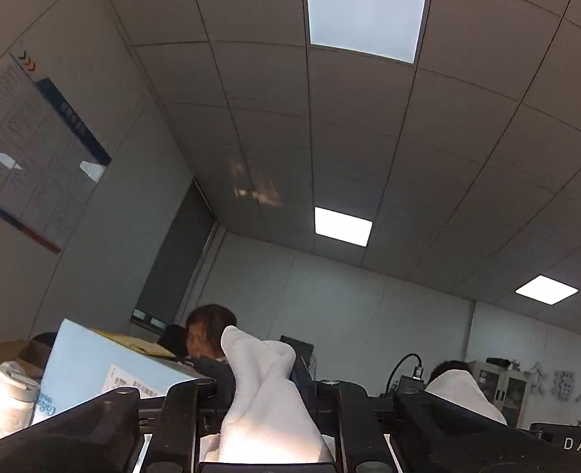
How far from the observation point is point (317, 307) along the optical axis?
4.092 meters

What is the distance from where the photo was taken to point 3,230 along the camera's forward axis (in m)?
1.485

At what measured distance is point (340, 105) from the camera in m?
2.070

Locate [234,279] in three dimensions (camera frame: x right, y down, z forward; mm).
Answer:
(-675, 514, 4279)

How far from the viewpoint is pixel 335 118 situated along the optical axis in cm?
218.9

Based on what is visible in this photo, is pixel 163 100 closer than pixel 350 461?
No

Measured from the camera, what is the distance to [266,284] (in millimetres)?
4238

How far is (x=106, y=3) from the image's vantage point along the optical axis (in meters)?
1.663

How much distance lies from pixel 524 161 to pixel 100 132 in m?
2.686

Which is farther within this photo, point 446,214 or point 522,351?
point 522,351

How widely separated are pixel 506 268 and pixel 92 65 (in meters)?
3.739

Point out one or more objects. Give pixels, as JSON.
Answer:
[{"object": "white garment", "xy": [264, 408]}]

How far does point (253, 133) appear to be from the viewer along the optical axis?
8.610 feet

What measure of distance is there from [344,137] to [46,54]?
1915 millimetres

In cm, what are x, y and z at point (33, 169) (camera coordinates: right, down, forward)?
(-142.3, -42.6, 161.8)

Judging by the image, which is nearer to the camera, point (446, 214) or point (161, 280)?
point (446, 214)

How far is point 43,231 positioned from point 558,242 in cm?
367.6

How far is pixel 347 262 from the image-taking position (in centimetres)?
425.8
